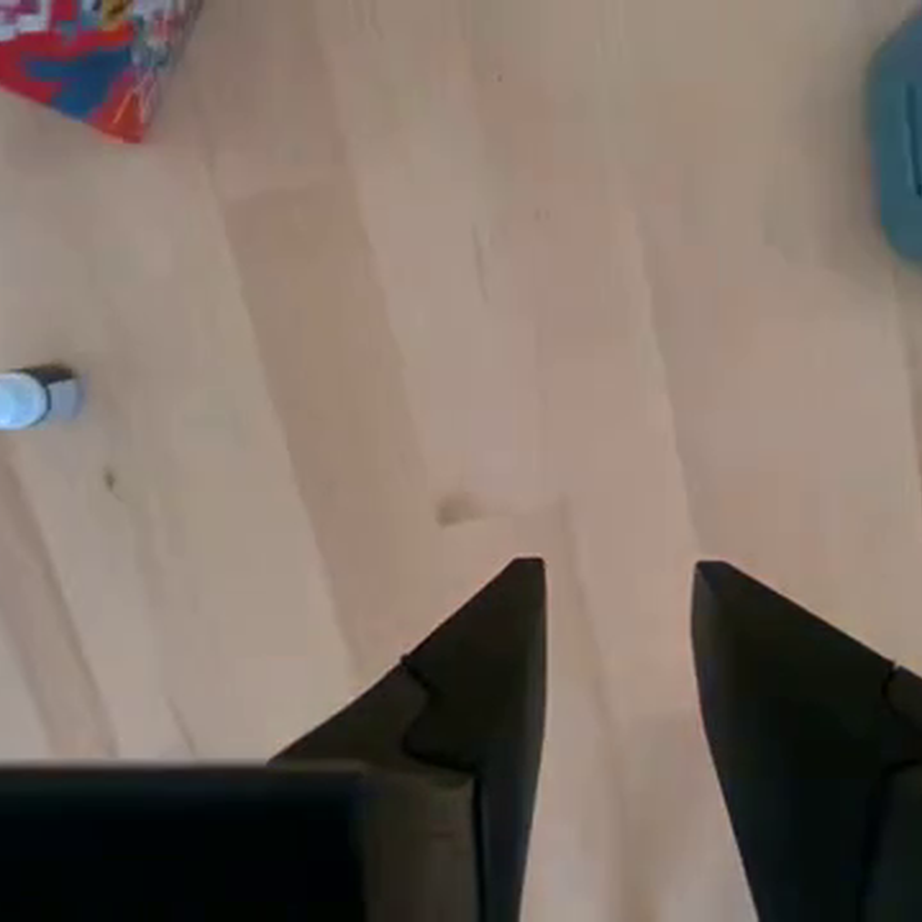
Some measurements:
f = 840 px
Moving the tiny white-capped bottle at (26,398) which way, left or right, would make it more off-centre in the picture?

Left.

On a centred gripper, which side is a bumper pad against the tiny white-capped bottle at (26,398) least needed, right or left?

Right.

